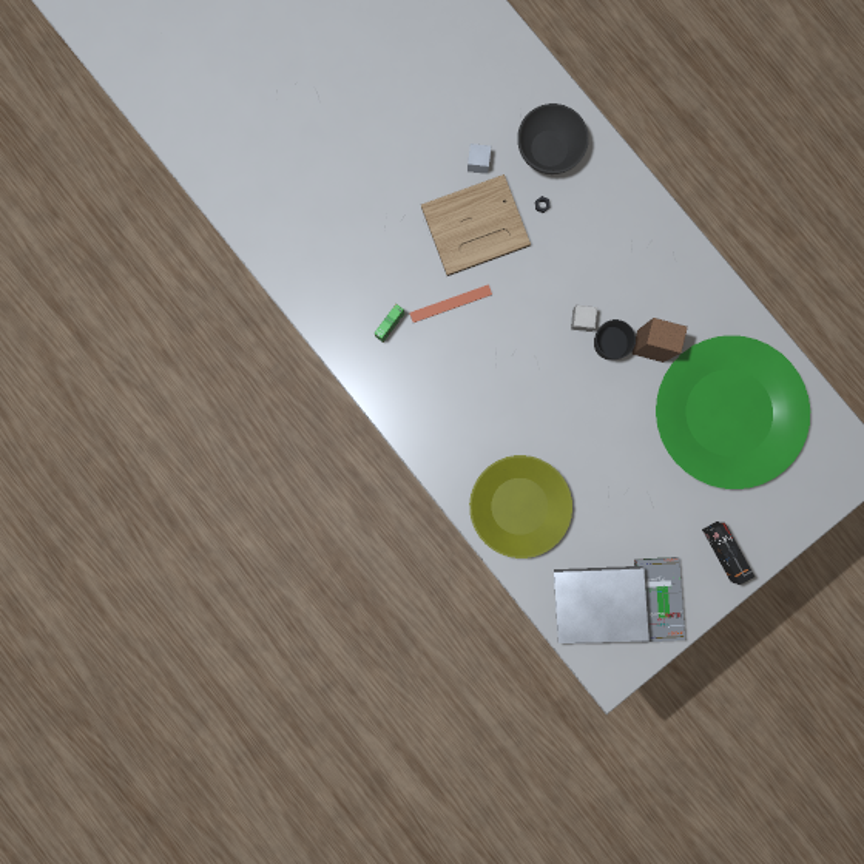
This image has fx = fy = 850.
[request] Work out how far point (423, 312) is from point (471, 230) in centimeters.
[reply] 13.3
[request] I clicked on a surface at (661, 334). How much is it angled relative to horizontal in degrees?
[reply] 0
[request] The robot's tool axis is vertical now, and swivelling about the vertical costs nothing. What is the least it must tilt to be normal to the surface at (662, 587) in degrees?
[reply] 0
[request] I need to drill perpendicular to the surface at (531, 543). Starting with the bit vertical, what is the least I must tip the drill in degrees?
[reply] 31
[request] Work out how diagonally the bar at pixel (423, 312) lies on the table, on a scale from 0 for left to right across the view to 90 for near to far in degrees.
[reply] 20
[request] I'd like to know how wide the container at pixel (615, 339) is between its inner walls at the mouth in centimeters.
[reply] 5.1
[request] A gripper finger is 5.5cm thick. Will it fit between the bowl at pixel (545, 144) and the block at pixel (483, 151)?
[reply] nope
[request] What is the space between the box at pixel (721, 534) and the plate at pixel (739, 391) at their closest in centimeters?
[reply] 4.6
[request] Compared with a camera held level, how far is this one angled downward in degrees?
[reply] 86
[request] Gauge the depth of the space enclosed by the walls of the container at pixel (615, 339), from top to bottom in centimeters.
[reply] 3.2
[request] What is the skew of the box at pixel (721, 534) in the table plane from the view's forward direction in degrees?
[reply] 25
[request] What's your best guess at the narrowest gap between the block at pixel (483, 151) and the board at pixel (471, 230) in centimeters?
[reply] 1.2
